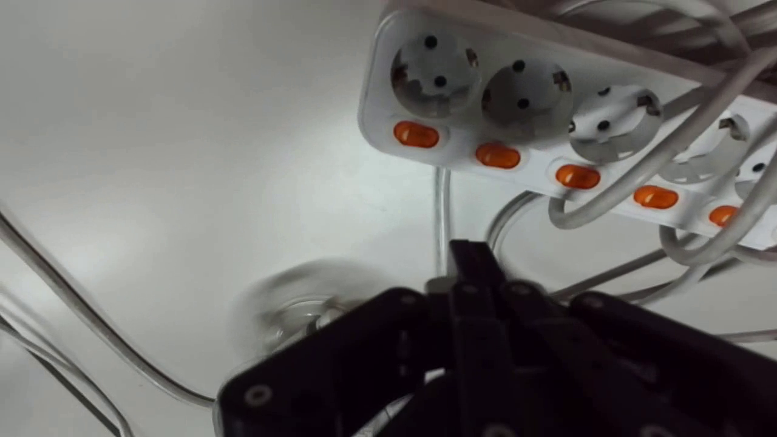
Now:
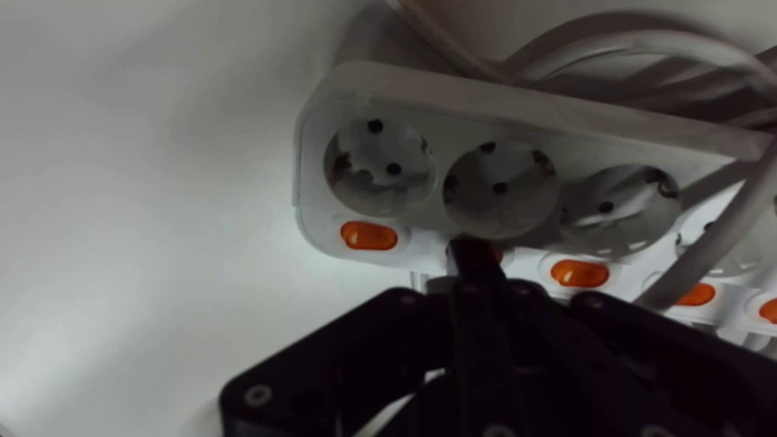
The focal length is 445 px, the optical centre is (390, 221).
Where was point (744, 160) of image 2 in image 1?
[706, 86]
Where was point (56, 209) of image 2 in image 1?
[159, 96]
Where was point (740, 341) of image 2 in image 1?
[695, 248]
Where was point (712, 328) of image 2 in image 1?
[674, 229]
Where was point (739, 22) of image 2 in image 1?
out of view
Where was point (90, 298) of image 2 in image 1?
[176, 175]
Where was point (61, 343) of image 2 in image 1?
[147, 212]
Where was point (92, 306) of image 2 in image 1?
[177, 182]
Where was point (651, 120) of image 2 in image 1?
[640, 48]
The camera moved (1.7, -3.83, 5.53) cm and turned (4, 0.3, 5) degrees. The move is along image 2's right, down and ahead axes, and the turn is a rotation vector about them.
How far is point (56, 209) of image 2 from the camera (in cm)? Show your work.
Same point in image 1: (159, 96)
Lens distortion: small
With the camera's turn undone = (159, 96) rotated by (-4, -0.3, -5) degrees = (151, 149)
Shift in x = 151 − 56 = 95 px
Pixels from centre = 151 − 390 = -239 px
Depth = (focal length × move right − pixels from centre × move ahead) ÷ shift = (445 × 1.7 − (-239) × 5.53) ÷ 95 = (756.5 − (-1321.67)) ÷ 95 = 2078.17 ÷ 95 = 21.9 cm
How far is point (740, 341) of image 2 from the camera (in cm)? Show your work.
Same point in image 1: (695, 248)
Lens distortion: small
With the camera's turn undone = (695, 248) rotated by (-4, -0.3, -5) degrees = (696, 252)
Shift in y = 252 − 341 = -89 px
Pixels from centre = 252 − 221 = 31 px
Depth = (focal length × move down − pixels from centre × move ahead) ÷ shift = (445 × (-3.83) − 31 × 5.53) ÷ (-89) = (-1704.35 − 171.43) ÷ (-89) = -1875.78 ÷ (-89) = 21.1 cm
